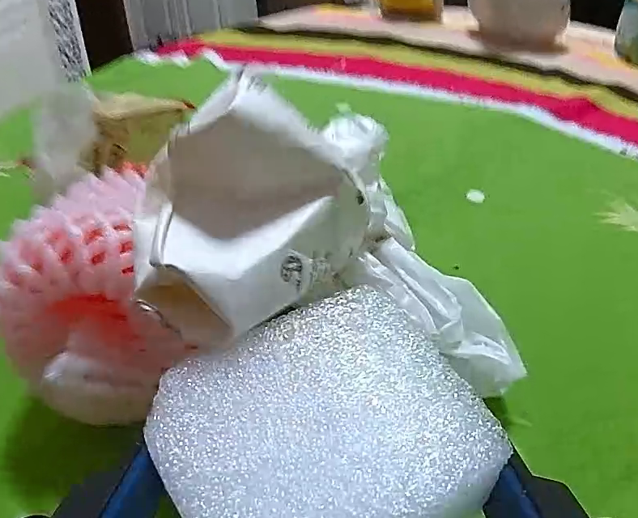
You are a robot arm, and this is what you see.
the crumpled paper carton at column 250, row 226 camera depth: 12.0 cm.
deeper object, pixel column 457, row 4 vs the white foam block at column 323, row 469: Pixel column 457, row 4.
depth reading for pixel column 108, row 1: 283.1 cm.
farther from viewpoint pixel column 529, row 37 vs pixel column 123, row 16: Pixel column 123, row 16.
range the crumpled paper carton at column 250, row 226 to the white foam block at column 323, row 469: 5.9 cm.
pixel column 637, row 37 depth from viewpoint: 48.1 cm.
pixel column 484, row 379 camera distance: 16.3 cm.
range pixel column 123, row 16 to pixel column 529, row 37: 323.9 cm.
